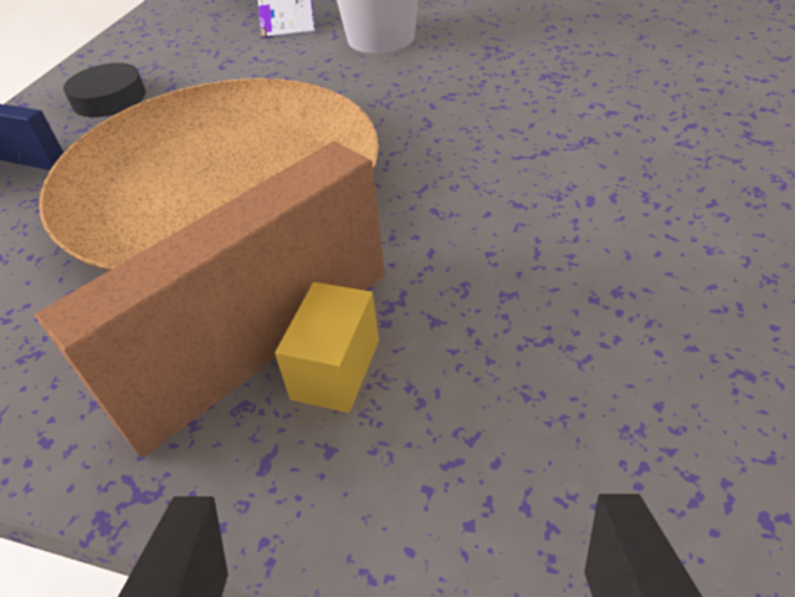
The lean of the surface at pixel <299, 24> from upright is 57°.
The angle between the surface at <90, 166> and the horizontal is 26°.
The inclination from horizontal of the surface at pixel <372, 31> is 82°.
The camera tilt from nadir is 44°.
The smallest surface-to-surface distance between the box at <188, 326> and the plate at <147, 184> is 0.4 inches.
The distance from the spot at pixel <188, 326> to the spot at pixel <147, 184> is 7.5 inches.
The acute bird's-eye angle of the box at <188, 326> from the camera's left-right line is 46°.
